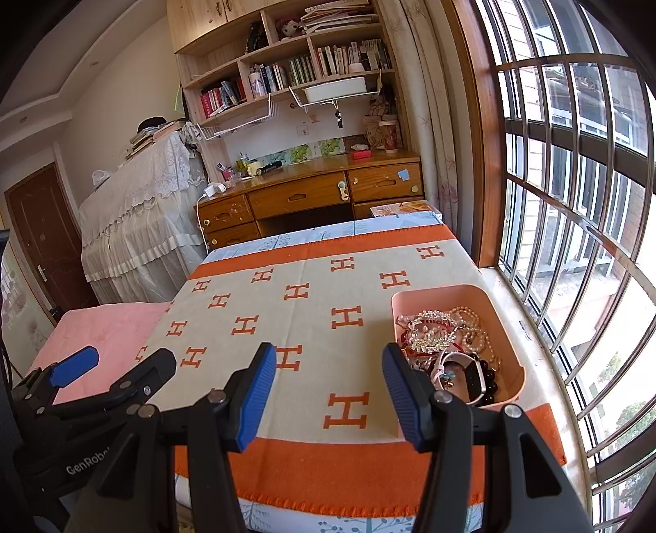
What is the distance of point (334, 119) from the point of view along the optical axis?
4.317 ft

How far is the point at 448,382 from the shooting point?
228 mm

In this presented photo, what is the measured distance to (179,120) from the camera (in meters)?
1.094

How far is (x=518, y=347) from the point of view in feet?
0.792

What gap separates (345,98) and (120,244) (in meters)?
1.670

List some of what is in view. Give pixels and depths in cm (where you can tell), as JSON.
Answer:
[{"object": "pink-strapped watch", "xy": [472, 377], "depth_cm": 22.0}, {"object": "orange-and-cream H-pattern cloth", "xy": [312, 312], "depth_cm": 39.5}, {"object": "barred window", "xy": [574, 230]}, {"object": "pink box", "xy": [502, 355], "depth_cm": 22.3}]

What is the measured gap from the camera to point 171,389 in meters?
0.311

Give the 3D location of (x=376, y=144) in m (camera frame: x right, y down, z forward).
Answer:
(0.269, -0.777, 1.248)

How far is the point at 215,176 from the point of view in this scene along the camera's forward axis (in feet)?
4.468

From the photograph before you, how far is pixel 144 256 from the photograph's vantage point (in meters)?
1.282

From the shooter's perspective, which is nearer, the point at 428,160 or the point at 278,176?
the point at 428,160

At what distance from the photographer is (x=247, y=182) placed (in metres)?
1.254

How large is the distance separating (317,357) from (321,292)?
0.138 meters

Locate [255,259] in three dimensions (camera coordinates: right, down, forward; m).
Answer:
(-0.179, -0.056, 0.595)

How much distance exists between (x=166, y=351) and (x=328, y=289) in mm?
325

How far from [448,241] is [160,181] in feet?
4.949

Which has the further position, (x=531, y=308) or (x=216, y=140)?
(x=216, y=140)

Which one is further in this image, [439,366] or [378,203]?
[378,203]
